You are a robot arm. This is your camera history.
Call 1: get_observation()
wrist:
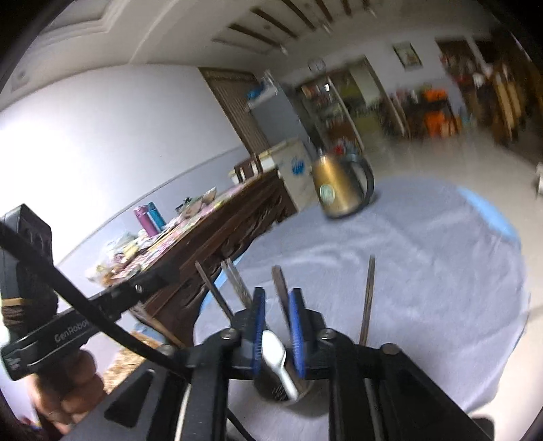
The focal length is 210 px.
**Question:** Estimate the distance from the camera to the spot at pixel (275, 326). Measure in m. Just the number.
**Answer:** 0.41

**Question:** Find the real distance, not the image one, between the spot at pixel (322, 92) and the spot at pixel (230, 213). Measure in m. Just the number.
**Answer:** 4.37

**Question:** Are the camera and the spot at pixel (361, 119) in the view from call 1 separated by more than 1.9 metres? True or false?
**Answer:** true

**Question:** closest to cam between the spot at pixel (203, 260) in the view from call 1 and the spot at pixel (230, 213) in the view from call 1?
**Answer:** spot at pixel (203, 260) in the view from call 1

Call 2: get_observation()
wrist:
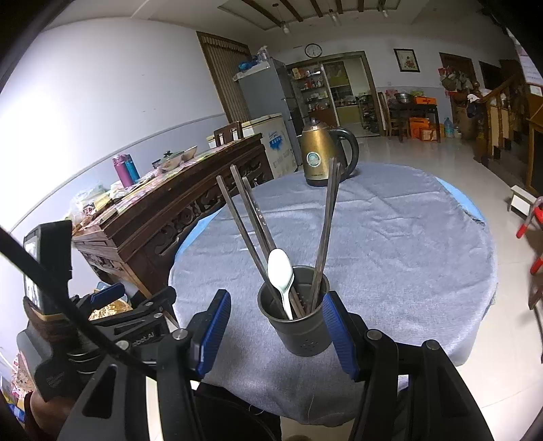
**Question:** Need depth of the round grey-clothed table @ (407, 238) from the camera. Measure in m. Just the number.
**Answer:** 0.36

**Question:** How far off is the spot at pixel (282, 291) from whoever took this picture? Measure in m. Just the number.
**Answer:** 0.24

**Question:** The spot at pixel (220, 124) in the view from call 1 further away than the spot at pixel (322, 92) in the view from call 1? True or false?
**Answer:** false

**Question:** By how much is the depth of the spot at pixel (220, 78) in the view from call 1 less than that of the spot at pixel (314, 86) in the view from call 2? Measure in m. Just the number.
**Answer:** 1.21

